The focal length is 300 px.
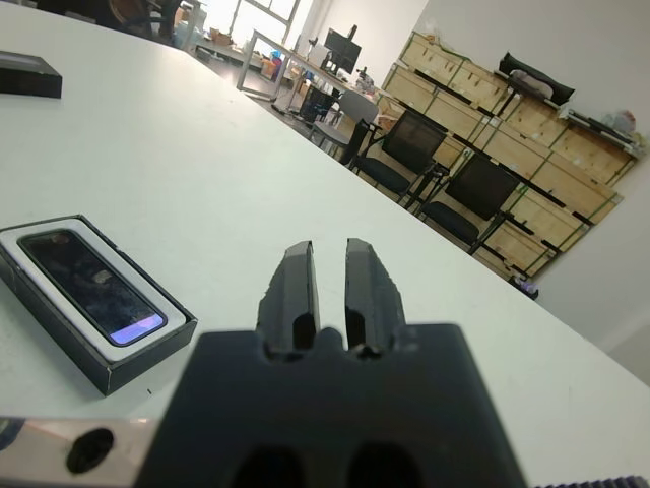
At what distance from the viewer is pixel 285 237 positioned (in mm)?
328

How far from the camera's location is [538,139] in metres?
2.385

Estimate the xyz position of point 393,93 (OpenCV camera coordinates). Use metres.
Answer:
(0.555, -1.609, 2.892)

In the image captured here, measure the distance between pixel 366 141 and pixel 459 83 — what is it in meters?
1.016

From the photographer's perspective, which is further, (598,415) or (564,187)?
(564,187)

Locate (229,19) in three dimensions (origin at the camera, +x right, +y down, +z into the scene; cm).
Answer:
(-146.5, -330.4, 409.2)

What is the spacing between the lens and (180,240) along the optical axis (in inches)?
9.75

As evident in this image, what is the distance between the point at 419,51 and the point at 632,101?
1697 millimetres

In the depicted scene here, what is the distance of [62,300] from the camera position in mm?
144

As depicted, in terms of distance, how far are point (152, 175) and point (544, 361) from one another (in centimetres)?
51.8

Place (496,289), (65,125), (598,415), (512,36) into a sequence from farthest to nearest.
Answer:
(512,36), (496,289), (598,415), (65,125)

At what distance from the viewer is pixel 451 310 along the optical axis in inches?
14.98

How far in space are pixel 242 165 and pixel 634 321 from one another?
9.258ft

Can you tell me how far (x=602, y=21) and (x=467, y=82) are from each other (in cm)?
101.6

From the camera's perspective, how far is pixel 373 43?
349.9 centimetres

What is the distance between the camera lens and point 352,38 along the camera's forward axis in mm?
3612

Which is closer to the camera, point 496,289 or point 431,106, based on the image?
point 496,289

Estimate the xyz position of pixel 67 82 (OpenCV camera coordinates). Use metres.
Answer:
(-0.335, -0.222, 0.365)

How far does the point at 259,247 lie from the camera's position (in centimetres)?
29.1

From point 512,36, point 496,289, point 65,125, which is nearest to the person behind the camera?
point 65,125

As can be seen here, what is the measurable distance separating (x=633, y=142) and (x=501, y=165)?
88.4cm

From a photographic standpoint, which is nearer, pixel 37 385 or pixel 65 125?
pixel 37 385

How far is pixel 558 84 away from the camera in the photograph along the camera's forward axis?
220.7cm
